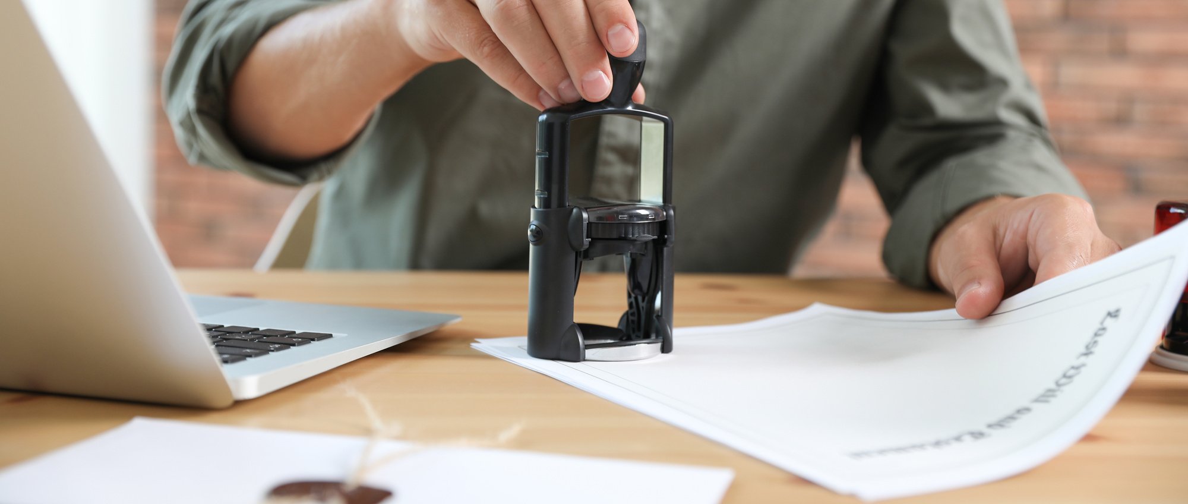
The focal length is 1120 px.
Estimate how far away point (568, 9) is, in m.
0.485
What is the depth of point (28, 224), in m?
0.390
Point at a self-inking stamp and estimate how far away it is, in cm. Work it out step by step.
Pixel: (601, 233)
Edge pixels: (591, 359), (639, 24)
Size in the image = sqrt((639 - 591)**2 + (359 - 24)**2) = 338 px
Physical size ~ 15.0 cm
Distance from the camera = focal length * physical size / size in the image = 1120 * 15.0 / 338 = 49.7 cm
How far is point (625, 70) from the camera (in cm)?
48.8
